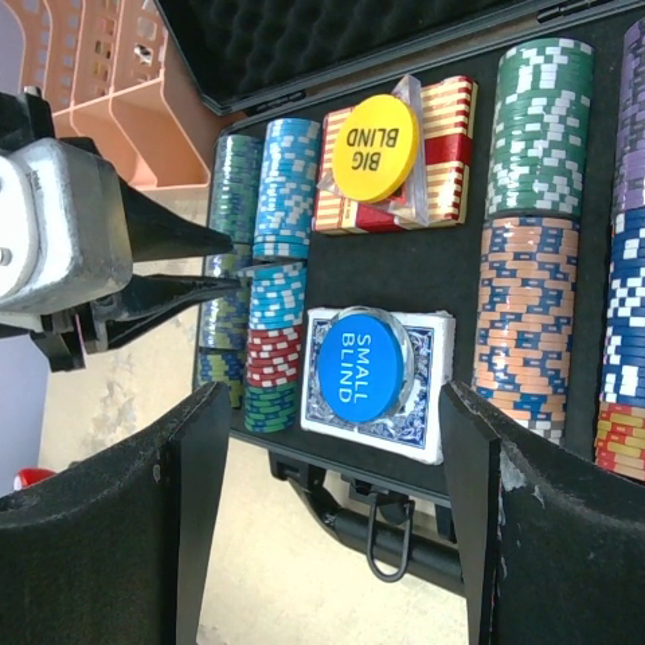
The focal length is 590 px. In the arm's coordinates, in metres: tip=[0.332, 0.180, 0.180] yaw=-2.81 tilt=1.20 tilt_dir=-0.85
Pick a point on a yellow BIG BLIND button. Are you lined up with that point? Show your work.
Yellow BIG BLIND button: pixel (378, 135)
Spot straight below the gripper: (524, 399)
Offset right in the picture ~ -0.059 m
Offset up in the picture ~ 0.122 m
Picture right, in the arm's axes = (cos(yaw), sin(yaw)) = (cos(-2.81), sin(-2.81)) = (-0.946, -0.326)
Picture up, in the arm's axes = (-sin(yaw), cos(yaw)) = (0.326, -0.946)
Move = offset right * picture right + offset up * picture up = -0.059 * (-0.946, -0.326) + 0.122 * (0.326, -0.946) = (0.096, -0.096) m
Goal = tip + move = (0.332, 0.180) + (0.096, -0.096) = (0.428, 0.084) m
Length of the move = sqrt(0.096**2 + (-0.096)**2) = 0.136 m
Lined up (within 0.02 m)? 0.136 >= 0.02, so no
